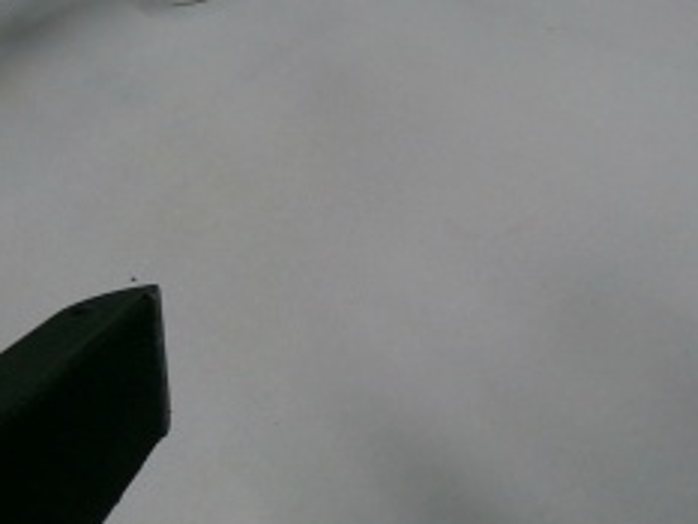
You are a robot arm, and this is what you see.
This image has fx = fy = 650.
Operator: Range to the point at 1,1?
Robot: Approximately 50.6 centimetres
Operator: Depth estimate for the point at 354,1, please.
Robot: Approximately 34.1 centimetres
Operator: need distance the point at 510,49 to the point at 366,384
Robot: Approximately 16.4 centimetres
